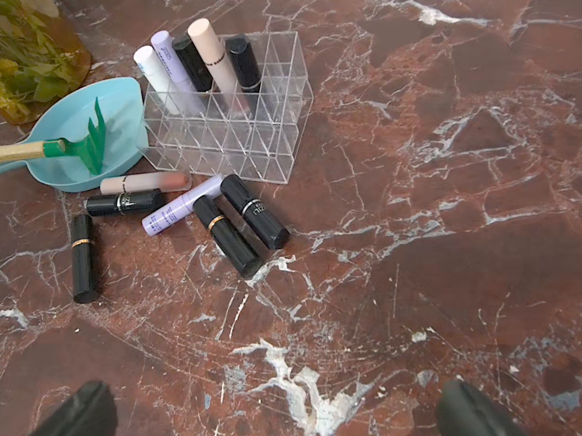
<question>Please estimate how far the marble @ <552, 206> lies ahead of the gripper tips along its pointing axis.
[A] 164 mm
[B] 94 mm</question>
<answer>[A] 164 mm</answer>
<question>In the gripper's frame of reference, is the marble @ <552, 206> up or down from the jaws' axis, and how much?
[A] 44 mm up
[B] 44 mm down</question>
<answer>[B] 44 mm down</answer>
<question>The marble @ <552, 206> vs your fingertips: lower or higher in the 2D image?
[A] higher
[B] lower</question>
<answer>[A] higher</answer>
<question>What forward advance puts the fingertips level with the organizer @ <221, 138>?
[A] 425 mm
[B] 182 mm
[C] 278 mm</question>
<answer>[C] 278 mm</answer>
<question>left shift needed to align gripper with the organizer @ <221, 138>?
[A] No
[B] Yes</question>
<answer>[B] Yes</answer>
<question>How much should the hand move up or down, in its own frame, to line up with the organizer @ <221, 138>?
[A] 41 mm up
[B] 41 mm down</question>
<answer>[B] 41 mm down</answer>
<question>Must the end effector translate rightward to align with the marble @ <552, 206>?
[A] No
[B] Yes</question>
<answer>[B] Yes</answer>
